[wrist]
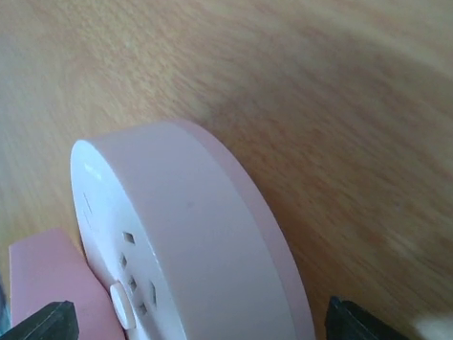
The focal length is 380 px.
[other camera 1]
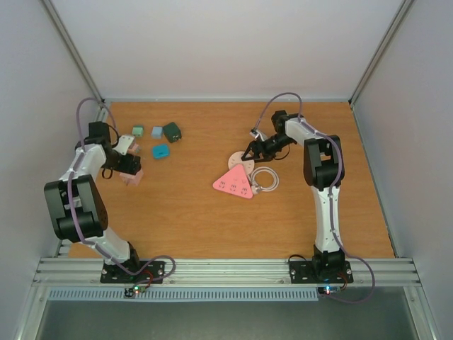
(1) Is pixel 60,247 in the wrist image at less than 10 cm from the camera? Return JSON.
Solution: {"result": false}
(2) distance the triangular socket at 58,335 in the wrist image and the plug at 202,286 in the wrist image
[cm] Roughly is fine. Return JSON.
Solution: {"result_cm": 5}
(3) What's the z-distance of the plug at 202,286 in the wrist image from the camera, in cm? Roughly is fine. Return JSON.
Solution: {"result_cm": 7}
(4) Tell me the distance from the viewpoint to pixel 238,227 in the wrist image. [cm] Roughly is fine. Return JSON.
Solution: {"result_cm": 8}
